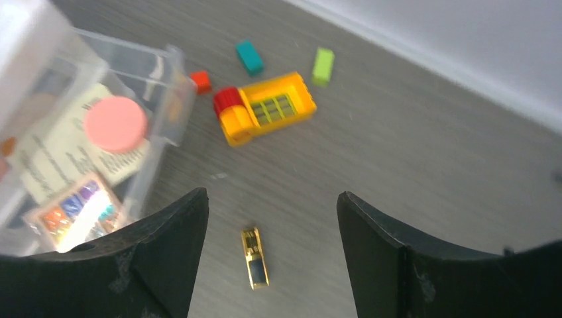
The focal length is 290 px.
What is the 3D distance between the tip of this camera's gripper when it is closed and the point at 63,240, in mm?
222

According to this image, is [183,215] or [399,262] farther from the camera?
[183,215]

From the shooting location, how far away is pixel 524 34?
394 millimetres

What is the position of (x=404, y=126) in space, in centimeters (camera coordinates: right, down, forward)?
(20.4, -5.8, 45.8)

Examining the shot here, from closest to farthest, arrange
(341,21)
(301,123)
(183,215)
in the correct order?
1. (183,215)
2. (301,123)
3. (341,21)

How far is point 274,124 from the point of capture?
0.421 metres

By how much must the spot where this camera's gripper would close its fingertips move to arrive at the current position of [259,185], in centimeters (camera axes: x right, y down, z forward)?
(-2.4, 1.5, 27.5)

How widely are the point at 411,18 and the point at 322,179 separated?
29.7 centimetres

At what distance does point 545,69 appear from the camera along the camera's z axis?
0.422 metres

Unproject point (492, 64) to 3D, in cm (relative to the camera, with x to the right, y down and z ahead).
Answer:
(34.6, -15.8, 45.7)

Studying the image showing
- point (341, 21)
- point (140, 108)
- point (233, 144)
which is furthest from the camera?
point (341, 21)

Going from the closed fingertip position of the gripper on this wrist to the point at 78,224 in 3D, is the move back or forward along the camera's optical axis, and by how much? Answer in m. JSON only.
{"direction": "forward", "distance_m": 0.108}

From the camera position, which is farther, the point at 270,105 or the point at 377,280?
the point at 270,105

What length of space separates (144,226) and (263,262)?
314 mm

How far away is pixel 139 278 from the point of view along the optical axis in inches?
2.98

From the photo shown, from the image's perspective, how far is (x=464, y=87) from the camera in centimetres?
48.2

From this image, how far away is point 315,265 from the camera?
400 mm

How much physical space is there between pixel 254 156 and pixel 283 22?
9.70 inches

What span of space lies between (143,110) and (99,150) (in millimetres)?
58

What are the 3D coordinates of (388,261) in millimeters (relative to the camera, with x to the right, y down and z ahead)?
(32, 29, 82)

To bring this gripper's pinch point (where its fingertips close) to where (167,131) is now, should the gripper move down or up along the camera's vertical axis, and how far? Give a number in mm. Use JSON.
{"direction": "up", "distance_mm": 48}

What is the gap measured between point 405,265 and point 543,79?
0.547 m

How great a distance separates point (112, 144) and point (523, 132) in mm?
594

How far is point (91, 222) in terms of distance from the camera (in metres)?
0.258

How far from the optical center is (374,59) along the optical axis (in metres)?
0.487

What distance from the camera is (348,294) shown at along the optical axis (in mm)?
392

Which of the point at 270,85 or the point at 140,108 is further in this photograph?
the point at 270,85
